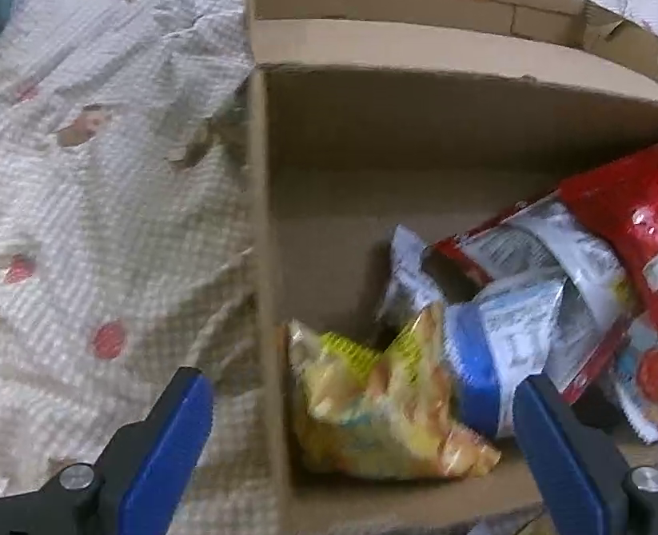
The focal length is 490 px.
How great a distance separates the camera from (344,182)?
0.935ft

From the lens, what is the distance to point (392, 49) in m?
0.221

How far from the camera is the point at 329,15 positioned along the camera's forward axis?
32.8cm

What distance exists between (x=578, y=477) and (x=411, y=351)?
0.118 meters

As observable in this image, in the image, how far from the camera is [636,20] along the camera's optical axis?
1.640ft

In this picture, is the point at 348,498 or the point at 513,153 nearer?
the point at 348,498

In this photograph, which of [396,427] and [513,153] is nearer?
[396,427]

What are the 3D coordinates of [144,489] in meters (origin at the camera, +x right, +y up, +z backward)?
(-0.033, -0.039, -0.075)

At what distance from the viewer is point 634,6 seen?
519mm

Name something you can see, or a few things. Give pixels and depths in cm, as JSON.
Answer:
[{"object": "dotted spread", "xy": [53, 298], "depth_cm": 26.2}, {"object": "open cardboard box", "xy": [343, 137], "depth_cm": 24.6}, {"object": "yellow chip bag", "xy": [381, 409], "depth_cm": 18.3}, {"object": "blue-and-white bag", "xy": [501, 345], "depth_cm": 21.8}]

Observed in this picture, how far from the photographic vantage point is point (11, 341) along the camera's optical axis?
246 mm

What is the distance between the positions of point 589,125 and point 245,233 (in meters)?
0.207

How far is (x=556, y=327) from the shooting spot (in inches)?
9.41

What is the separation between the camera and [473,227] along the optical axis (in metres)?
0.290

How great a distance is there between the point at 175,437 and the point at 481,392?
0.514 feet

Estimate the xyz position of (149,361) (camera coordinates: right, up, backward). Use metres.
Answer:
(-0.098, -0.051, -0.254)

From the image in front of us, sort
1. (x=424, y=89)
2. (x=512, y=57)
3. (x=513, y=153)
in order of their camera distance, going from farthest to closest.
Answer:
(x=513, y=153)
(x=512, y=57)
(x=424, y=89)

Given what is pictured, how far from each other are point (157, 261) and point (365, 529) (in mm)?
190
